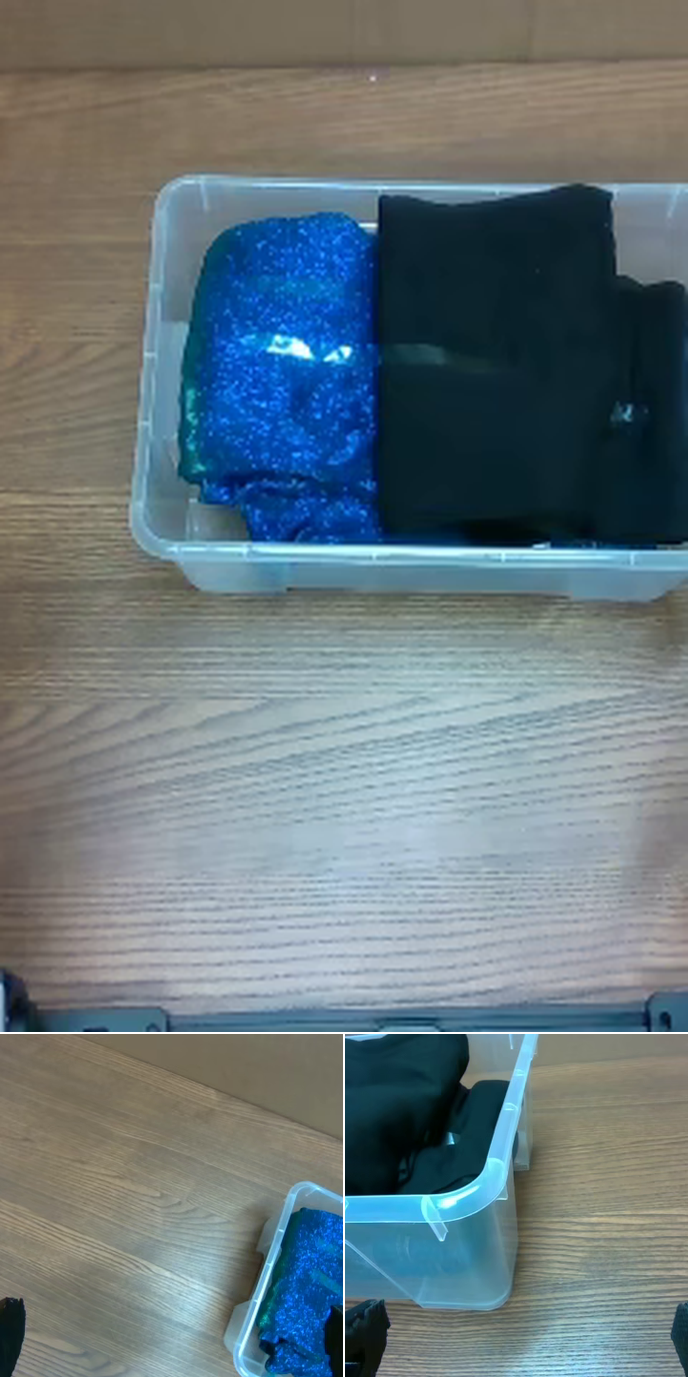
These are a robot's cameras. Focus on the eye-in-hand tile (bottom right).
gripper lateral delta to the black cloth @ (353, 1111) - left: 12 centimeters
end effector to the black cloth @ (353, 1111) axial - 14 centimeters
